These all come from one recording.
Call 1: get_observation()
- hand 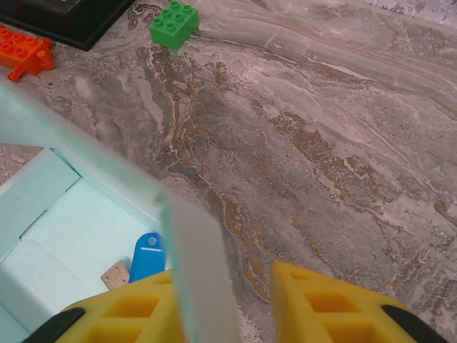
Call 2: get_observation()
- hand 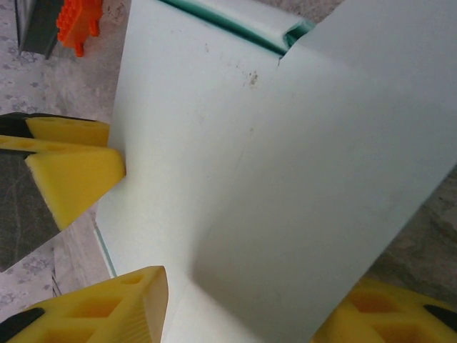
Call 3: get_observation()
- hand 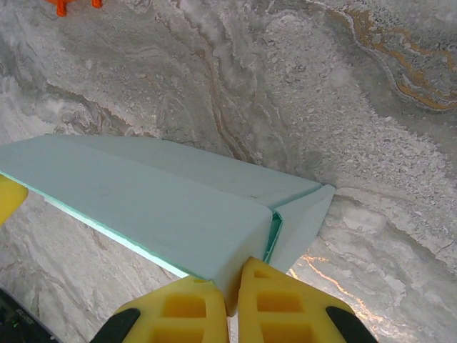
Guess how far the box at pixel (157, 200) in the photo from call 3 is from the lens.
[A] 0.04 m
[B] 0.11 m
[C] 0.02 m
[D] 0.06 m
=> B
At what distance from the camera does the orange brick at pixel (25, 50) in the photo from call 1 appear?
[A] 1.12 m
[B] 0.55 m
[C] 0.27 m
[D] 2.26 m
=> C
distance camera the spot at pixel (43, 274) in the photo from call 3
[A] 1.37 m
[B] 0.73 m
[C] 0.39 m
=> C
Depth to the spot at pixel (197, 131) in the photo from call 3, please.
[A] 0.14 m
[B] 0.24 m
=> B
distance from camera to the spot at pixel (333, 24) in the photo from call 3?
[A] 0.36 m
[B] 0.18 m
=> B
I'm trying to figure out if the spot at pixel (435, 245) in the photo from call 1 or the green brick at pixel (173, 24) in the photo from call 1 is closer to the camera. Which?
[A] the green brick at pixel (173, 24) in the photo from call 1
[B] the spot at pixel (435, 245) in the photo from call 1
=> B
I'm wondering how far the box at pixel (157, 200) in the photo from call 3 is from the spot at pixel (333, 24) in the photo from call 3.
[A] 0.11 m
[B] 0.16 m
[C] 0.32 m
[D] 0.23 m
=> B
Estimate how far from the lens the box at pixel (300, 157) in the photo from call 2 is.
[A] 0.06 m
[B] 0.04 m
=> A
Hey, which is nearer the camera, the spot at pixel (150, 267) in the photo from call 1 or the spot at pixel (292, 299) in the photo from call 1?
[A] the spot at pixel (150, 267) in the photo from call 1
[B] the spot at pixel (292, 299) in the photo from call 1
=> B
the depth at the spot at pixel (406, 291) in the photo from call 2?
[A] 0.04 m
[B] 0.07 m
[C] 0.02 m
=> B
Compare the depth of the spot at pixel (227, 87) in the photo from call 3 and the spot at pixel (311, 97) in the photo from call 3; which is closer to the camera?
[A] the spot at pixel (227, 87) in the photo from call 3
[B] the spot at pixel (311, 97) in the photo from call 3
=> B
